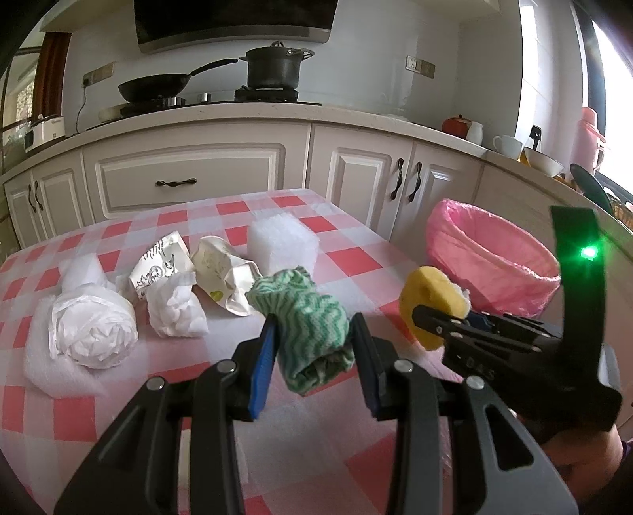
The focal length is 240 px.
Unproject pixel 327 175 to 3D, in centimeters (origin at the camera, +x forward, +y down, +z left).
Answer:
(63.2, -23.0, -3.3)

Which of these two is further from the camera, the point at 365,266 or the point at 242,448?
the point at 365,266

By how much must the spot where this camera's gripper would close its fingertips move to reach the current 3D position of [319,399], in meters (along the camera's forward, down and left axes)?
(0.027, 0.066, -0.004)

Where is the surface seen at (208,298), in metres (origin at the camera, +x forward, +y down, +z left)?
(0.230, 0.038, 0.108)

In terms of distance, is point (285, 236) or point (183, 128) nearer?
point (285, 236)

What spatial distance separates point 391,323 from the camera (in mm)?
230

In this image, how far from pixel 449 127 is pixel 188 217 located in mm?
1093

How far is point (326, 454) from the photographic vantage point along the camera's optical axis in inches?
4.80

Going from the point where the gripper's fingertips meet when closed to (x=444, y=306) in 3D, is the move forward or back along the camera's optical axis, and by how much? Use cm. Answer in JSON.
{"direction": "forward", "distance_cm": 3.9}

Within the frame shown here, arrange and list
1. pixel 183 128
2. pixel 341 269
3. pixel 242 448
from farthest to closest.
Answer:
pixel 183 128 > pixel 341 269 > pixel 242 448

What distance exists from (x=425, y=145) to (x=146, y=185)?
2.697 ft

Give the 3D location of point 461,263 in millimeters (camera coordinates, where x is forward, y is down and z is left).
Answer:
(266, 4, -182)

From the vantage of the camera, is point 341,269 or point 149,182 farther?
point 149,182

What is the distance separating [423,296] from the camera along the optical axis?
19.0 centimetres

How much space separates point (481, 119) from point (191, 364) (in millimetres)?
1309

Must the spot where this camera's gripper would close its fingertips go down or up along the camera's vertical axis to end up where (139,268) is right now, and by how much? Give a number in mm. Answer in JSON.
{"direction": "up", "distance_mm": 27}

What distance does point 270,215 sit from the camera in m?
0.411

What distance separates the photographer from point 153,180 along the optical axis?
1.825 feet

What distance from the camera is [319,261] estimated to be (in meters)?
0.308

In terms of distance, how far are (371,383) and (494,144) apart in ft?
3.340

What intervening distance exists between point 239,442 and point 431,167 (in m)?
0.773

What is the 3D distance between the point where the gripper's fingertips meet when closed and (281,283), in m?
0.029

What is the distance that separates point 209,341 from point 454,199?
0.819 m

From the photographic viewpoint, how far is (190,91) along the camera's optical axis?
82.7 cm

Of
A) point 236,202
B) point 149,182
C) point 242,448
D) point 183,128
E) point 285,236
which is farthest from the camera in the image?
point 149,182

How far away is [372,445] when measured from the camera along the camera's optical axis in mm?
128

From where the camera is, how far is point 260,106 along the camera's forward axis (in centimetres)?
48.4
